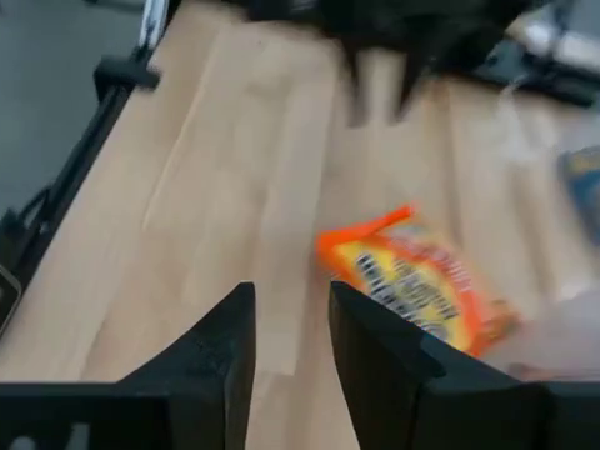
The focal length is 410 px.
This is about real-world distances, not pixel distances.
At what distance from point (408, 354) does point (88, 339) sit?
24.8 cm

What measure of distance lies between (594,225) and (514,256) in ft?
0.347

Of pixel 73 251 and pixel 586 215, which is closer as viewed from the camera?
pixel 73 251

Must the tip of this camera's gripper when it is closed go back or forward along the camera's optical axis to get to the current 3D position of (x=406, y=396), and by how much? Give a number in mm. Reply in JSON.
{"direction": "back", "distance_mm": 46}

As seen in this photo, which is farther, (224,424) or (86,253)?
(86,253)

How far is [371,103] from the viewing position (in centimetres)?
46.4

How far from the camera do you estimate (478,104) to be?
0.515 meters

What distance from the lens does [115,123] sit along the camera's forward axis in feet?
1.152

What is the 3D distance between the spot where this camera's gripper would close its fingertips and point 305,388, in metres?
0.194

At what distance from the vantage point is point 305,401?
0.902 ft

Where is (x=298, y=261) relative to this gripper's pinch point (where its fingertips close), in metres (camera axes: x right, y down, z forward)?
(-0.002, 0.011, 0.221)

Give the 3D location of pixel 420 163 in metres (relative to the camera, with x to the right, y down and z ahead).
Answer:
(0.123, -0.064, 0.432)

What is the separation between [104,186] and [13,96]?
50.45 inches

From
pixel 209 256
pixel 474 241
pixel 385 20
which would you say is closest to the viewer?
pixel 385 20

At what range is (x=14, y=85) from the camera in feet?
4.157

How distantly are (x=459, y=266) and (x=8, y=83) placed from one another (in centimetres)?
154.3

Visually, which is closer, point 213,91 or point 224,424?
point 224,424

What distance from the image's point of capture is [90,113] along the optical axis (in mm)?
351

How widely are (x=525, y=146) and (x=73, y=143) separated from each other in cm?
48.2

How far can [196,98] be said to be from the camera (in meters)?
0.395

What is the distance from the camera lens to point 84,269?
275 mm

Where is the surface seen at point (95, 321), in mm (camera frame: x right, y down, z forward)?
(-138, 65, 259)

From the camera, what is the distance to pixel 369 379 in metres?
0.078

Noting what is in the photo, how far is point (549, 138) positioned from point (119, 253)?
50.2 centimetres

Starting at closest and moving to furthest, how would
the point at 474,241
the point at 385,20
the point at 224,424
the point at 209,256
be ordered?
the point at 224,424 < the point at 385,20 < the point at 209,256 < the point at 474,241

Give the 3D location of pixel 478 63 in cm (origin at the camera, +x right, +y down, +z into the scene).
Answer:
(21.6, -19.8, 51.7)

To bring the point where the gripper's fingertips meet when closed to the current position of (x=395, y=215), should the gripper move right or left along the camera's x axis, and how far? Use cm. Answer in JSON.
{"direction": "right", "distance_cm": 8.2}
